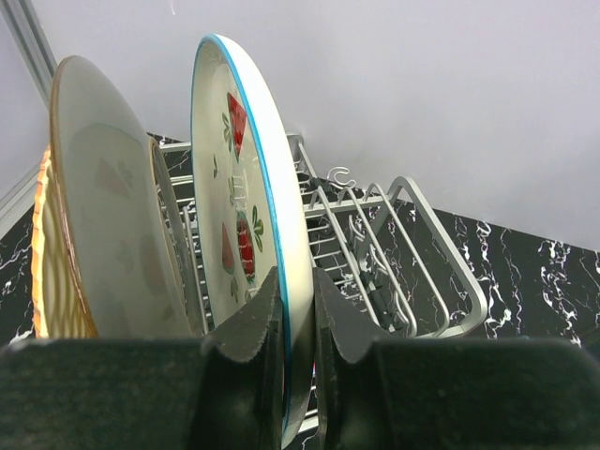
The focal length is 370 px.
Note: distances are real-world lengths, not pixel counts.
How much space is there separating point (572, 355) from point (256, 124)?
10.0cm

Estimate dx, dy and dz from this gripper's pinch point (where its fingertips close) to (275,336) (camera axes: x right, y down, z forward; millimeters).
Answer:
(-5, 5, -64)

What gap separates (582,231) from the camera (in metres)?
0.65

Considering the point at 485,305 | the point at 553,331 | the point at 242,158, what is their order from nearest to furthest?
the point at 242,158 → the point at 485,305 → the point at 553,331

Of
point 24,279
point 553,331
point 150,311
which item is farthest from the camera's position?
point 553,331

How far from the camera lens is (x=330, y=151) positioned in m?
0.63

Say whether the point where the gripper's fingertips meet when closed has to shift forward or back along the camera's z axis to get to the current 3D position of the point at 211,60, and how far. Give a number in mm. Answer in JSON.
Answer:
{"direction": "forward", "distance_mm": 45}

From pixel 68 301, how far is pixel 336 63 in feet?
1.50

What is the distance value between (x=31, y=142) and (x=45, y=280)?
0.62 metres

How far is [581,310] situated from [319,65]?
566mm

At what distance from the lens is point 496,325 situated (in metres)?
0.55

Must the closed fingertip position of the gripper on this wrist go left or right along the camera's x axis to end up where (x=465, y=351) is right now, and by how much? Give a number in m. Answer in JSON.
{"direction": "right", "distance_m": 0.016}

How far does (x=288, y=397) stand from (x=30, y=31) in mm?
688

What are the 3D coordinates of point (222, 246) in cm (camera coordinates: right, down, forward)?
(-5.8, 1.2, 26.5)

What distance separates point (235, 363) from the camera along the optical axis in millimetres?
42

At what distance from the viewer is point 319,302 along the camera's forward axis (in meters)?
0.10

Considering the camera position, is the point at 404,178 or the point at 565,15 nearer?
the point at 404,178

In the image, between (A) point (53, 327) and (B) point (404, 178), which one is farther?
(B) point (404, 178)

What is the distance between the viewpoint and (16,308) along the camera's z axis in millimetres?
457

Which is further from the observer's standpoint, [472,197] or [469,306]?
[472,197]

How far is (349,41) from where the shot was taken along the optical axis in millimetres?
480

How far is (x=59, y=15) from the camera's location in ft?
1.75

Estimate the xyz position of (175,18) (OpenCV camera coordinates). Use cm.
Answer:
(-17.7, -29.1, 50.1)

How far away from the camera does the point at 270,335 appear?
81 mm

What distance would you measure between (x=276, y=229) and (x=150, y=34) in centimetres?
55.2

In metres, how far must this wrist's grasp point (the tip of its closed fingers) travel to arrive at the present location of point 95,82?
0.13

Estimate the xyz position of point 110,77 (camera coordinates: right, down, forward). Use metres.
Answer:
(-0.321, -0.252, 0.603)
